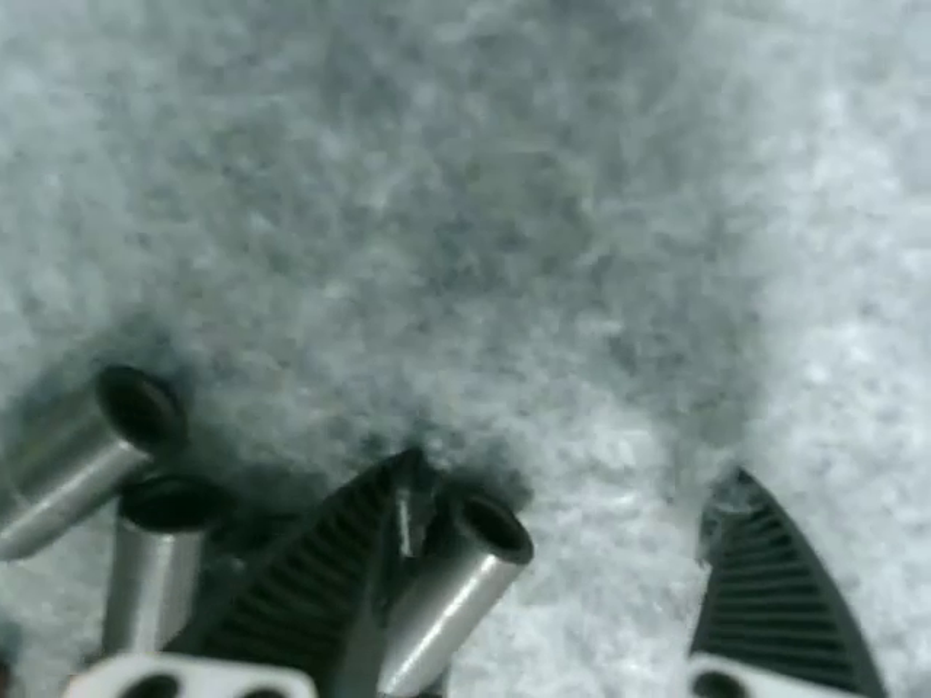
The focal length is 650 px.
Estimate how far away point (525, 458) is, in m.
0.111
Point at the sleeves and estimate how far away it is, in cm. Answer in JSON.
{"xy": [73, 452], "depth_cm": 9.8}
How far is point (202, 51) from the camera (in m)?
0.091
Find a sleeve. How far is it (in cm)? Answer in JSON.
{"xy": [444, 588], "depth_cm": 10.7}
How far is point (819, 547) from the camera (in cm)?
11.8
